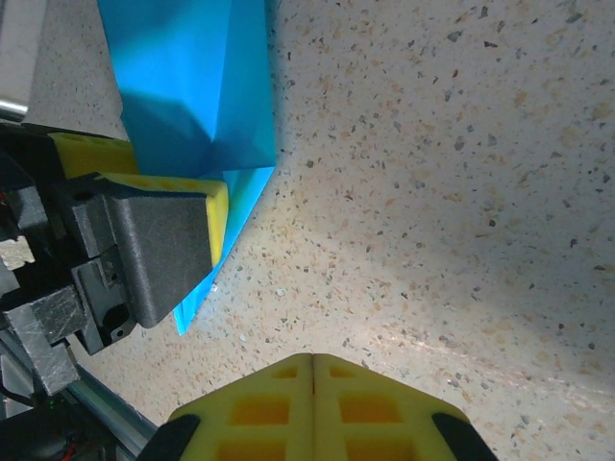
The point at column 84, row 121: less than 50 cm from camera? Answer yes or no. yes
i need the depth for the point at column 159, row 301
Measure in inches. 5.7 in
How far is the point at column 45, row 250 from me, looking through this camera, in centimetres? 12.5 cm
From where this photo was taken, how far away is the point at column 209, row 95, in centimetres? 18.3 cm
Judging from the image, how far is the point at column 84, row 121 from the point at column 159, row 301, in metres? 0.236 m
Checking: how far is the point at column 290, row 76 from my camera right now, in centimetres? 16.4 cm
